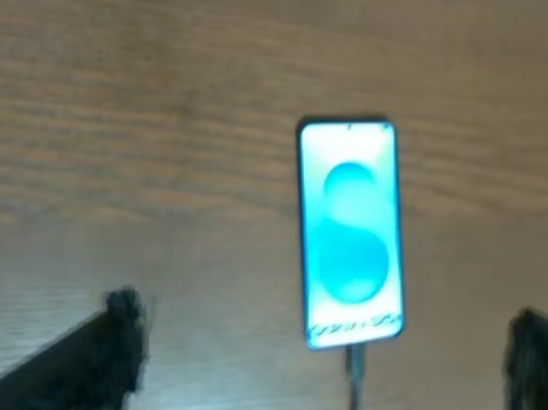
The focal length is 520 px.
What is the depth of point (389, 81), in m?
0.398
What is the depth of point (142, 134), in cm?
33.2
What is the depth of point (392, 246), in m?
0.383
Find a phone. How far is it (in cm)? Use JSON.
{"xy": [354, 287], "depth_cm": 37.1}
